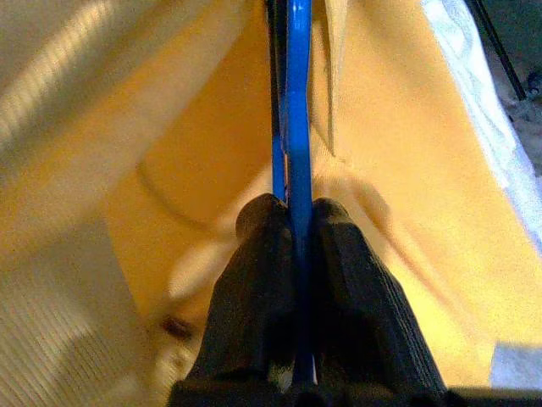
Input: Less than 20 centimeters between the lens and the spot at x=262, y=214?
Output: Yes
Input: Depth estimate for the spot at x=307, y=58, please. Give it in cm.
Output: Roughly 8.8 centimeters
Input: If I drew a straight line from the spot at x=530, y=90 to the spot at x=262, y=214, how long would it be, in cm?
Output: Roughly 121.3 centimeters
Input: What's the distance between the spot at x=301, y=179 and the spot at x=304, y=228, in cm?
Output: Roughly 1.2 centimeters
